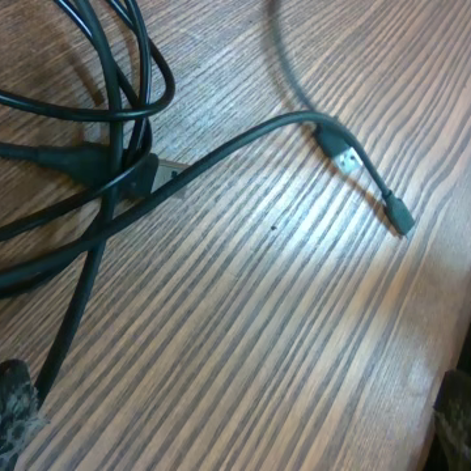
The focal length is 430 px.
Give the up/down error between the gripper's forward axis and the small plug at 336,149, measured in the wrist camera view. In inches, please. up by 0.5 in
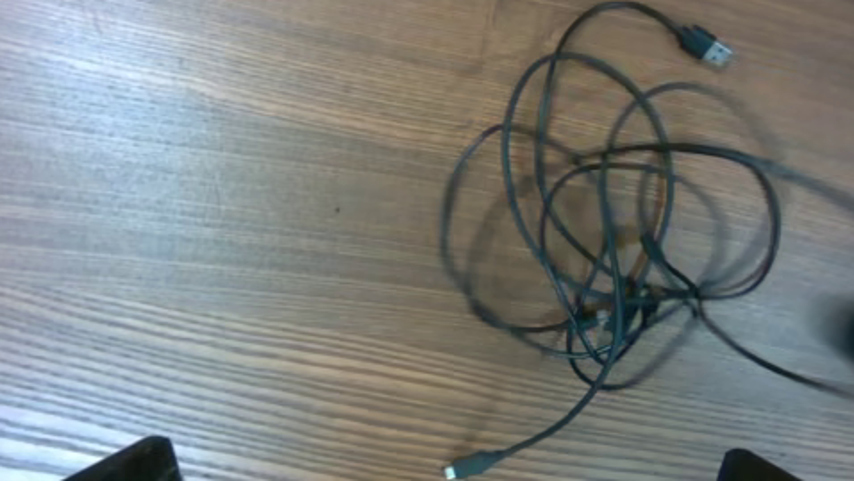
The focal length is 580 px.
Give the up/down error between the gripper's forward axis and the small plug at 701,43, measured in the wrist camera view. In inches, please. up by 1.5 in
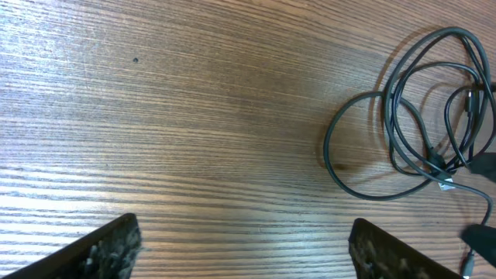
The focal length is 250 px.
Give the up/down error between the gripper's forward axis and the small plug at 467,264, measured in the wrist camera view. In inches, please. down by 8.5 in
